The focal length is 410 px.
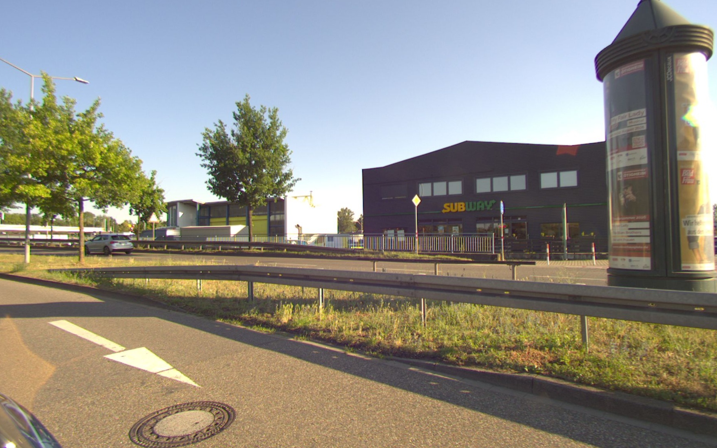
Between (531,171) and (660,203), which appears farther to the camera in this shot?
(531,171)

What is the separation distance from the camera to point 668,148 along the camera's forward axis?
256 inches

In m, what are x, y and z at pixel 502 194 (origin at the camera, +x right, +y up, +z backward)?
(10.32, 2.05, -29.34)

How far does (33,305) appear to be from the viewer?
29.3 feet

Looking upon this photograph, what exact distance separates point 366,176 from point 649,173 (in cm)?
2844

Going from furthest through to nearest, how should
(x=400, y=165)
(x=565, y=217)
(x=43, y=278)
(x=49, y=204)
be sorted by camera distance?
1. (x=400, y=165)
2. (x=565, y=217)
3. (x=49, y=204)
4. (x=43, y=278)

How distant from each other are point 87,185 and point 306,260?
1084 cm

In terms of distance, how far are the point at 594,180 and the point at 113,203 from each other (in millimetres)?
27909

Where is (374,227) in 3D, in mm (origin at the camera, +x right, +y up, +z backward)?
(1299, -275, -34095)

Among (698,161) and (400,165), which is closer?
(698,161)

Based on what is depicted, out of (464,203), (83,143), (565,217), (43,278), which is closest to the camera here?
(43,278)

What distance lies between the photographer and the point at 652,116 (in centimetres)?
664

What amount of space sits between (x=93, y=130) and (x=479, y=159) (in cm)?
2424

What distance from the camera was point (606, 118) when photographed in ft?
24.8

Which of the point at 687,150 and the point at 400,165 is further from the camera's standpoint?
the point at 400,165

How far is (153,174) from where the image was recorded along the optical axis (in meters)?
33.2

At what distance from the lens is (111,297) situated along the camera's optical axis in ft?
31.3

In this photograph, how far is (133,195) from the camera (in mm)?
18540

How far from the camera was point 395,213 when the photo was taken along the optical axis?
109ft

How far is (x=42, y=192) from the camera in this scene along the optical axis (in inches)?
651

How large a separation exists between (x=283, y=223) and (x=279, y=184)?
56.3 ft

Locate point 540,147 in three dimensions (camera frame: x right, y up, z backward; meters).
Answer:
(12.51, 5.15, -28.26)

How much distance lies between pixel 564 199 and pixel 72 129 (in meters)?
28.1
